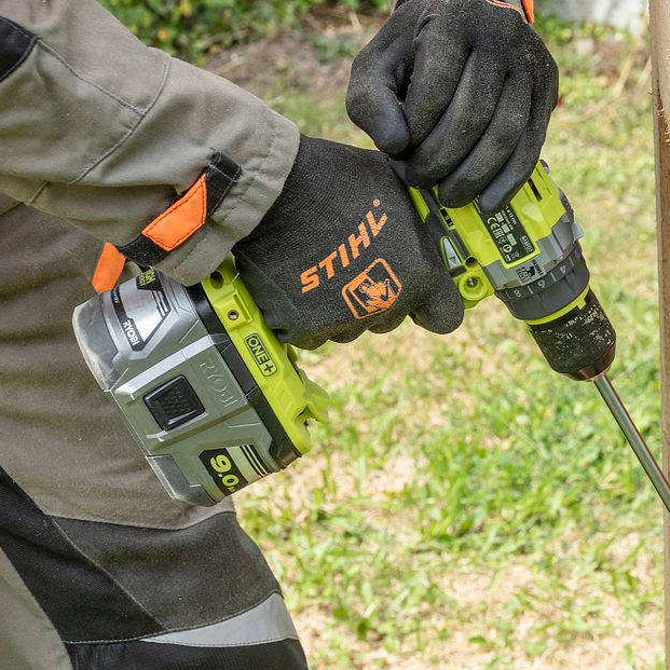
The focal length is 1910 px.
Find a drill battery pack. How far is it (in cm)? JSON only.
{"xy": [197, 381], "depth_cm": 97.3}
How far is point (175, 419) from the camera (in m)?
0.98
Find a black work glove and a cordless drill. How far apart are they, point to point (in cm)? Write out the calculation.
Black work glove: at (344, 253), depth ≈ 94.9 cm
Cordless drill: at (270, 401), depth ≈ 99.0 cm
Offset across the image ≈ 8.7 cm
Depth offset = 99.0 - 94.9 = 4.1 cm
Distance = √(offset across the image² + depth offset²) = √(8.7² + 4.1²) = 9.6 cm
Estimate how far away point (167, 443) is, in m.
0.99
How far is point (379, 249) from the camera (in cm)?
95.5
